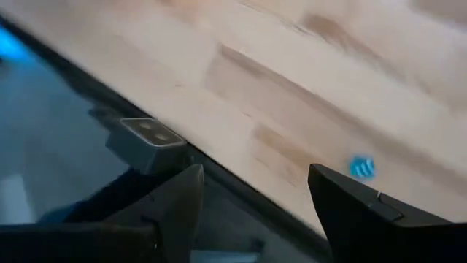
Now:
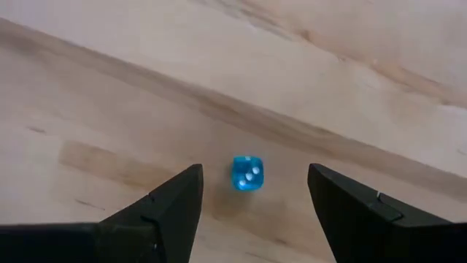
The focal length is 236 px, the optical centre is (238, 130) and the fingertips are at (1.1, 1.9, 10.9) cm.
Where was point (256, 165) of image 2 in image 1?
[371, 163]
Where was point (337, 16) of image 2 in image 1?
out of view
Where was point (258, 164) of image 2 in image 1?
[373, 163]
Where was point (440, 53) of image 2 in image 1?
out of view
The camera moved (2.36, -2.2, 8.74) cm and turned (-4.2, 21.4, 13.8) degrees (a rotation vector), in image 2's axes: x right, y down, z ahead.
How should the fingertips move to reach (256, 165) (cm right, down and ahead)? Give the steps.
Same point in image 1: (371, 163)
Lens distortion: small
Without the rotation = (371, 163) rotated by (4.2, -21.4, -13.8) degrees = (273, 124)
Disparity in y = 124 - 165 = -41 px
Pixels from centre = 124 - 130 = -6 px
Depth = (focal length * move down - pixels from centre * move ahead) / disparity = (236 * (-2.2) - (-6) * 8.74) / (-41) = (-519.2 - (-52.44)) / (-41) = -466.76 / (-41) = 11.4 cm
Right of the camera = (x - centre x) * depth / focal length = (256 - 238) * 11.4 / 236 = 0.9 cm
Down from the camera = (y - centre y) * depth / focal length = (165 - 130) * 11.4 / 236 = 1.7 cm
From the fingertips = (right, down, depth) - fingertips = (0.9, 1.7, 11.4) - (1.1, 1.9, 10.9) = (-0.2, -0.2, 0.5) cm
Is that point where the fingertips would close? maybe
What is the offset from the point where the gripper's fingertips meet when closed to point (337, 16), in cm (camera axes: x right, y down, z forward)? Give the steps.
Same point in image 1: out of view, so can't triangulate
Estimated depth: about 12.6 cm
Right of the camera: about 5.4 cm
Down from the camera: about -6.2 cm
From the fingertips = (right, down, depth) - fingertips = (5.4, -6.2, 12.6) - (1.1, 1.9, 10.9) = (4.3, -8.1, 1.7) cm
Is that point where the fingertips would close? no
